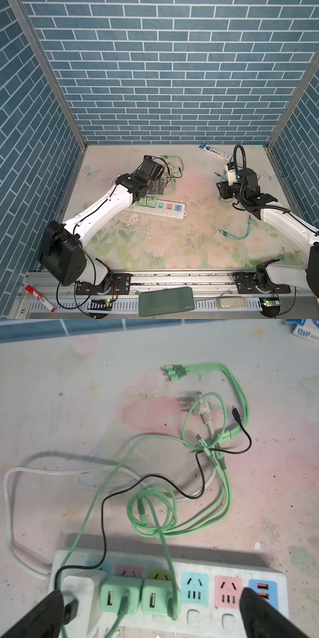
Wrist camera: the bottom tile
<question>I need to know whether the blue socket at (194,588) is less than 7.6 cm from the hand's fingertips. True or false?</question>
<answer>false</answer>
